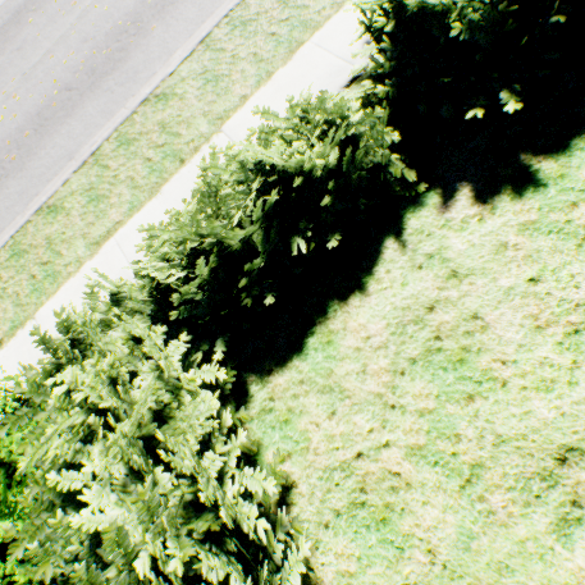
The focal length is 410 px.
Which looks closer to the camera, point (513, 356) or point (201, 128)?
point (513, 356)

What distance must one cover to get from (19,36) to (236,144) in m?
10.2

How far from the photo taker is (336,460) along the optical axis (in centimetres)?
393

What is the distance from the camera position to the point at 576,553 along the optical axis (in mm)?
3097

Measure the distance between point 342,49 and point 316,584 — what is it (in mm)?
6025

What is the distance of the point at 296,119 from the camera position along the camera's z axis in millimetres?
4259

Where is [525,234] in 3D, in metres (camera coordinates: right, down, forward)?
(2.15, -0.55, 3.86)

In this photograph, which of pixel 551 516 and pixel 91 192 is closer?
pixel 551 516

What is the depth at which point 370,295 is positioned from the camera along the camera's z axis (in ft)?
14.0

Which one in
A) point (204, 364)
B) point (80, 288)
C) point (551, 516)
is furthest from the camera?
point (80, 288)

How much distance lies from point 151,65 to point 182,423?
6511 millimetres

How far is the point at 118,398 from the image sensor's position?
3949 millimetres

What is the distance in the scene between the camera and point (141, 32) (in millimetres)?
7741

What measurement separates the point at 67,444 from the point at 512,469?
3.77 m

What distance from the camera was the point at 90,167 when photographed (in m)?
6.82

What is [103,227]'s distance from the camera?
6.18m

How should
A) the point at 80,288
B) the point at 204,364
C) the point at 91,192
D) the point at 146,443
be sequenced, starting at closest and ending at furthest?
1. the point at 146,443
2. the point at 204,364
3. the point at 80,288
4. the point at 91,192

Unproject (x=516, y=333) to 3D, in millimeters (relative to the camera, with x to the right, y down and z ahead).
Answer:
(1937, 344, 3651)

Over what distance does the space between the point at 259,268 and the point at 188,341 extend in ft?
3.91

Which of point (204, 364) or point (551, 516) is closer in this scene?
point (551, 516)

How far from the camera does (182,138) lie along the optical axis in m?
6.07

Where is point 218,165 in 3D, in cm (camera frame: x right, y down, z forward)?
(-78, -133, 418)

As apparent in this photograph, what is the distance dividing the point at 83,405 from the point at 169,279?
143cm
